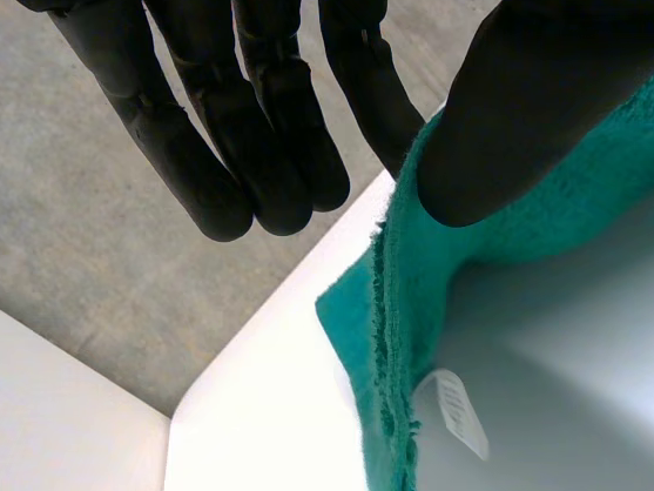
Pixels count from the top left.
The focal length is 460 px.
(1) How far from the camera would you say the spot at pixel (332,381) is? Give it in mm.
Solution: approx. 356 mm
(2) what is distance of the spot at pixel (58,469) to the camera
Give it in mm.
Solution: approx. 402 mm
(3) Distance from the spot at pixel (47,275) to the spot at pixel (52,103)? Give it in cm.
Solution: approx. 19.5 cm
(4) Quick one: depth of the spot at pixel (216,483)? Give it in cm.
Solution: approx. 38.7 cm
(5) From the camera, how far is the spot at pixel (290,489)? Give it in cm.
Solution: approx. 30.8 cm
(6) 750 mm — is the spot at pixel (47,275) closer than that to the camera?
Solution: yes
